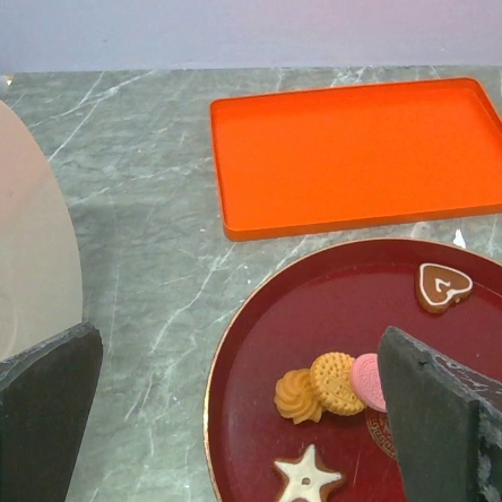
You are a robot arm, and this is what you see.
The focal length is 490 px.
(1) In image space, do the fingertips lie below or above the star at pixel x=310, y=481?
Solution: Above
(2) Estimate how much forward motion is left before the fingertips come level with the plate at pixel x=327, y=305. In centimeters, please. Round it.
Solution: 16 cm
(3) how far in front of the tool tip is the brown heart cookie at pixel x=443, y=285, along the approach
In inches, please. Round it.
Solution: 7 in
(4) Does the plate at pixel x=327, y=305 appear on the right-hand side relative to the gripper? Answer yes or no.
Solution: Yes
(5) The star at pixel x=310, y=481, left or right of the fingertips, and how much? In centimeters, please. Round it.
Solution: 4 cm to the right
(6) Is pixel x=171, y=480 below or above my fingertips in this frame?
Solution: Below
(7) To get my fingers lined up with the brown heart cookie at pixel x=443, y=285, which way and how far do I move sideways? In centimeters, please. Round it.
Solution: 16 cm to the right
